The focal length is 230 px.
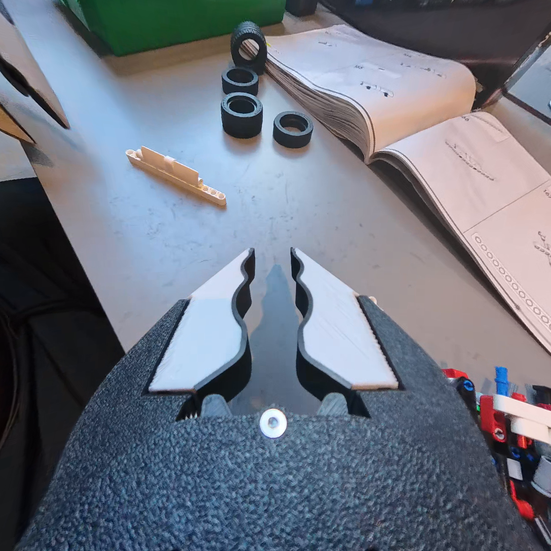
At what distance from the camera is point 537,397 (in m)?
0.161

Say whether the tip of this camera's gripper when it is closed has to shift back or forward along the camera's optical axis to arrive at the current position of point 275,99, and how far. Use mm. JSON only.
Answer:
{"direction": "forward", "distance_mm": 131}

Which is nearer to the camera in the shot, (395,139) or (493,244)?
(493,244)

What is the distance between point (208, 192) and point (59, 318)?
203 mm

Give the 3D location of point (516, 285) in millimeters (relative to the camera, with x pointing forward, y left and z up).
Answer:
(200, -208, -9)

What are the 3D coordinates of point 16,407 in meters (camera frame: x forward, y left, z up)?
(0.191, 0.214, -0.109)

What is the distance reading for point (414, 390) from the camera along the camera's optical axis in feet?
0.205

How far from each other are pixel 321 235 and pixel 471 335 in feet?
0.464

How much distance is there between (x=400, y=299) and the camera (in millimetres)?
187

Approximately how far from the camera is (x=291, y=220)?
20.9cm

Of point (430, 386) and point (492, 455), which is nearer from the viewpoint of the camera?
point (430, 386)

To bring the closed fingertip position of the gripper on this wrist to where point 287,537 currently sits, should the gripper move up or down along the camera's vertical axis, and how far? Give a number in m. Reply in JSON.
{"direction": "down", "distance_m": 0.056}

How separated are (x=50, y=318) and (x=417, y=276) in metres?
0.355

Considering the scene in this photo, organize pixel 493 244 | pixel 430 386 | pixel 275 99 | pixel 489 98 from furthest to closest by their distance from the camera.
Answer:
pixel 489 98
pixel 275 99
pixel 493 244
pixel 430 386

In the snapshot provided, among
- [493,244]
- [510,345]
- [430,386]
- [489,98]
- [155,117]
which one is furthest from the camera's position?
[489,98]

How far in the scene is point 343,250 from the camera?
202 millimetres

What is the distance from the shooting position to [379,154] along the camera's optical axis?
0.235m

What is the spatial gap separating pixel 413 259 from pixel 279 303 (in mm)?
128

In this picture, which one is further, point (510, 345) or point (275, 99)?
point (275, 99)

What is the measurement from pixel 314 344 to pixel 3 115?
265 mm

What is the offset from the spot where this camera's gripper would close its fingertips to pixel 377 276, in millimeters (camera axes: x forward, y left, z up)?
(41, -86, -15)

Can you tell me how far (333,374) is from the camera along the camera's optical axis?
0.218ft

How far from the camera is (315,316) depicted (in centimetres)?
8.6

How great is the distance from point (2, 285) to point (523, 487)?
1.439ft

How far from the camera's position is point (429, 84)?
0.863ft

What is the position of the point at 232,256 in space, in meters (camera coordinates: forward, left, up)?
(0.188, 0.035, 0.015)

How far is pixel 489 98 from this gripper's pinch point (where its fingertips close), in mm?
391
